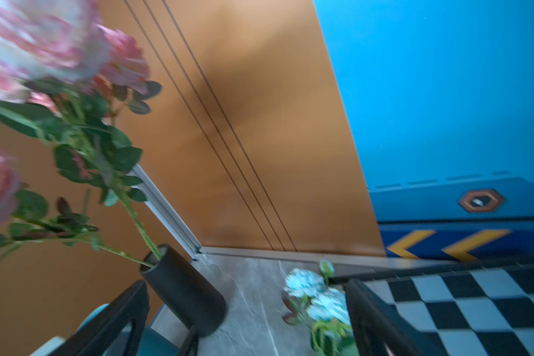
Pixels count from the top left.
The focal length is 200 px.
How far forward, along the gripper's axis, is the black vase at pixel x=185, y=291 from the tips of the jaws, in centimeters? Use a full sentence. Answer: The approach depth from the fingertips to the black vase at pixel x=185, y=291 is about 21 cm.
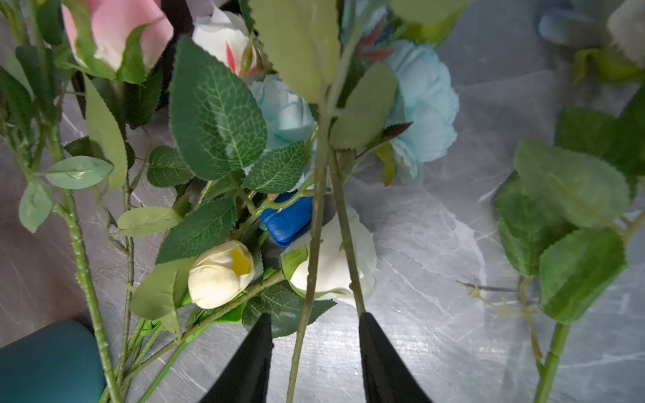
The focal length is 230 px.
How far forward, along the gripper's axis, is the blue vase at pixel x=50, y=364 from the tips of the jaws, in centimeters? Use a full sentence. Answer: The approach depth from the fingertips to the blue vase at pixel x=50, y=364 is about 6 cm.
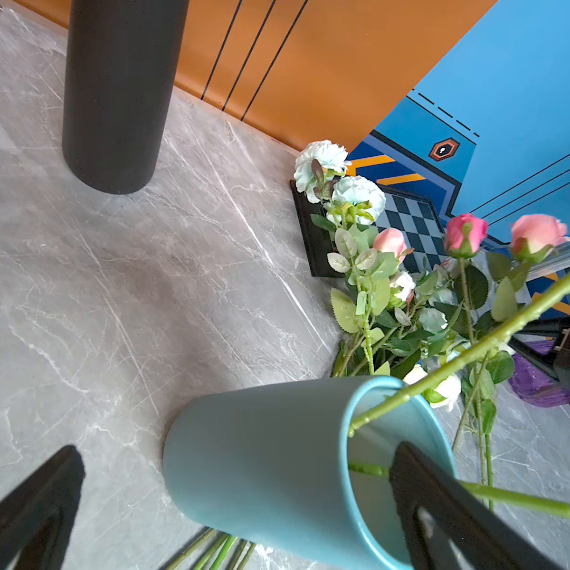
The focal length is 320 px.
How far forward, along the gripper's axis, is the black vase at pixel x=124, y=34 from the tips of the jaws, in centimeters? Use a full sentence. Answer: The approach depth from the fingertips to the black vase at pixel x=124, y=34 is about 22 cm.
